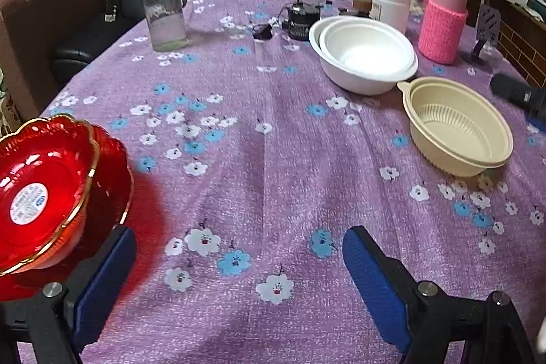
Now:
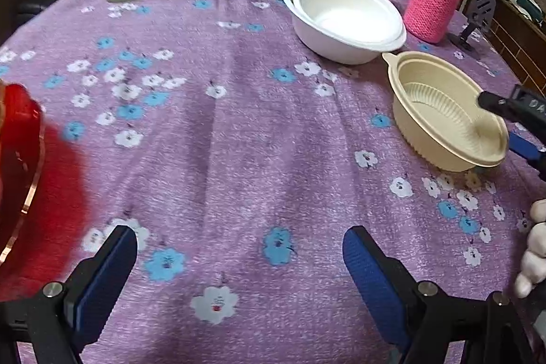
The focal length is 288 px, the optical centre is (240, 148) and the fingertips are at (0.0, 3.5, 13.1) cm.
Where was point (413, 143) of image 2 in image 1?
[429, 157]
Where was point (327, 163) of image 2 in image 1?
[357, 179]
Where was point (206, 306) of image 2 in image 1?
[268, 291]
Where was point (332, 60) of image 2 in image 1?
[356, 93]
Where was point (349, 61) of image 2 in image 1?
[371, 92]
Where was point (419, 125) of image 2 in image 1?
[431, 142]
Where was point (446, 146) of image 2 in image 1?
[456, 157]
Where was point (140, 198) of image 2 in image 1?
[211, 213]
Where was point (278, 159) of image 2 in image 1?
[318, 178]
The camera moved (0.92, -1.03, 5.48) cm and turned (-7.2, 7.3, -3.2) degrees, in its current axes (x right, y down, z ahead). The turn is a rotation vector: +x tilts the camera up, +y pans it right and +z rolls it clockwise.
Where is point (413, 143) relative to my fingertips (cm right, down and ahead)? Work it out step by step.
In image 1: (429, 157)
Lens distortion: too large to triangulate
Depth ≈ 21.8 cm
Right of the camera ≈ 15.1 cm
Down from the camera ≈ -0.4 cm
From the fingertips = (right, down, depth) − fingertips = (15.1, -0.4, 21.8) − (0.0, 3.5, 13.1) = (15.1, -3.9, 8.7) cm
If I closed now, would that point be between the fingertips? no
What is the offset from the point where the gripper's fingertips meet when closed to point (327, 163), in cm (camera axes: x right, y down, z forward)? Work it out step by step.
In image 1: (357, 179)
Lens distortion: too large to triangulate
Depth ≈ 21.3 cm
Right of the camera ≈ 6.6 cm
Down from the camera ≈ 1.2 cm
From the fingertips = (right, down, depth) − fingertips = (6.6, 1.2, 21.3) − (0.0, 3.5, 13.1) = (6.6, -2.3, 8.2) cm
If I closed now, would that point be between the fingertips? no
